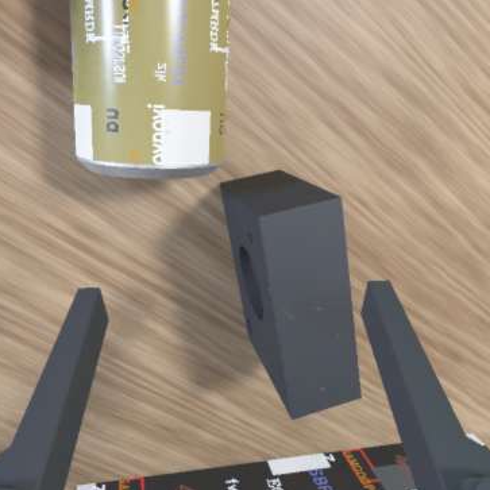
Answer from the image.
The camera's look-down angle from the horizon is 67°.
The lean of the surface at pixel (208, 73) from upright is 51°.
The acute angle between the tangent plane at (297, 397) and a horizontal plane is 0°.
